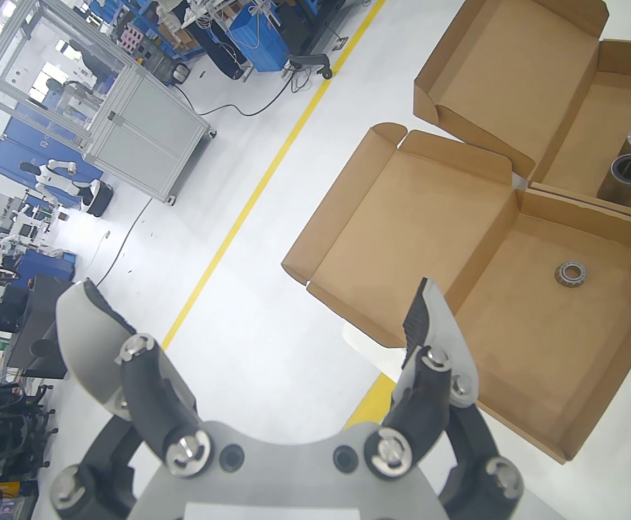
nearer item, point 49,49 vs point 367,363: point 367,363
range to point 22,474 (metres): 1.9
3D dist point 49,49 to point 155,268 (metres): 1.8
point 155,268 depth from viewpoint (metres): 2.2
